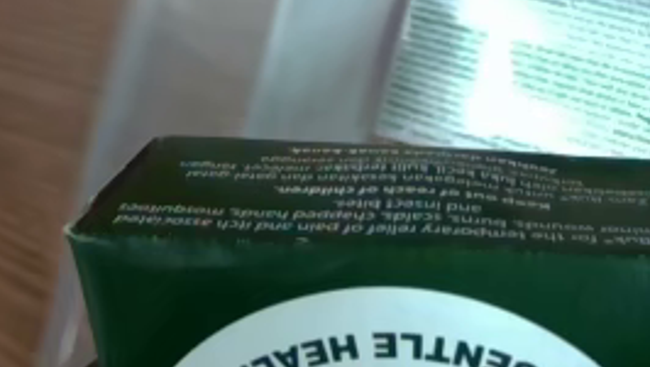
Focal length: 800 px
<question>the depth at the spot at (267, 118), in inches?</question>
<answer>about 10 inches</answer>
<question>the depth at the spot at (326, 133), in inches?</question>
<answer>about 9 inches</answer>
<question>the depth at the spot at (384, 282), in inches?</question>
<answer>about 3 inches</answer>
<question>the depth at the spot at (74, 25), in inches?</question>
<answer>about 11 inches</answer>
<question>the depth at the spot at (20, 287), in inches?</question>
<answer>about 12 inches</answer>
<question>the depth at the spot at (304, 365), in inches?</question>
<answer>about 3 inches</answer>
